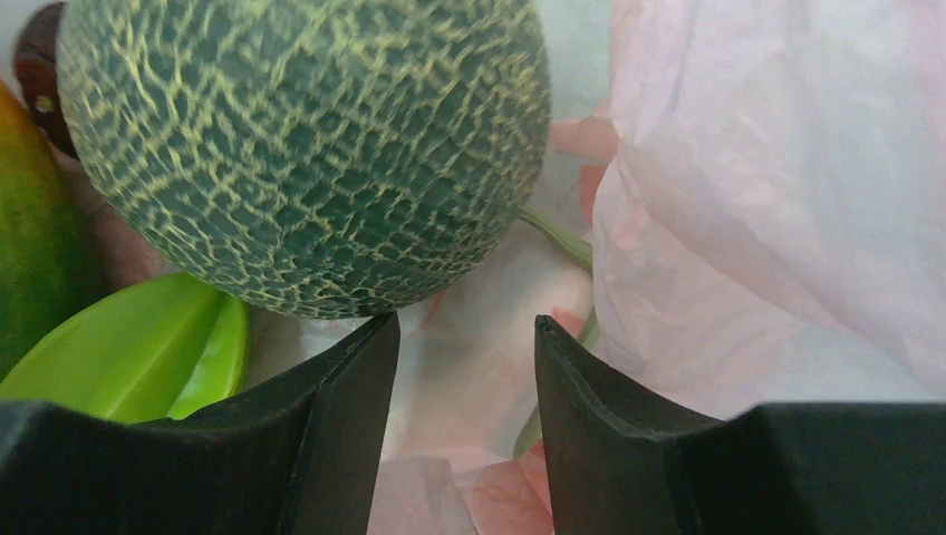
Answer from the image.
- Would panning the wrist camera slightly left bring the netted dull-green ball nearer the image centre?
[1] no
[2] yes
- 2
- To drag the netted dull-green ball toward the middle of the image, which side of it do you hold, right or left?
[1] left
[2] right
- 2
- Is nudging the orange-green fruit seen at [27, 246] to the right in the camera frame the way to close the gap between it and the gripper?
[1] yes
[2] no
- 1
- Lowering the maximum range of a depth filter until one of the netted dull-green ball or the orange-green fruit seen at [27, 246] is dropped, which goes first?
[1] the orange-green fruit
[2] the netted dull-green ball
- 1
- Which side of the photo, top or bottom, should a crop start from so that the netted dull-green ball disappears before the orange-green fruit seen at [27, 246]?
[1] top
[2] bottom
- 1
